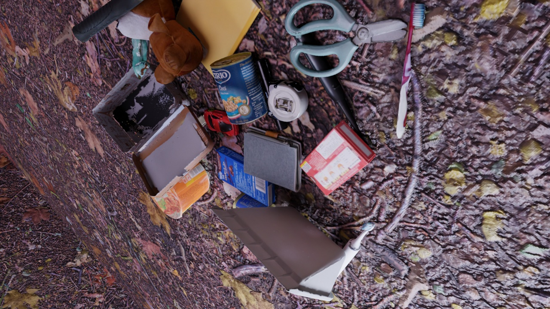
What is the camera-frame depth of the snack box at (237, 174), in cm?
87.5
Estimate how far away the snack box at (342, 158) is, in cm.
65.6
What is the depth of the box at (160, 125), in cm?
86.4
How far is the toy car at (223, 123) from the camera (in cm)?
83.6
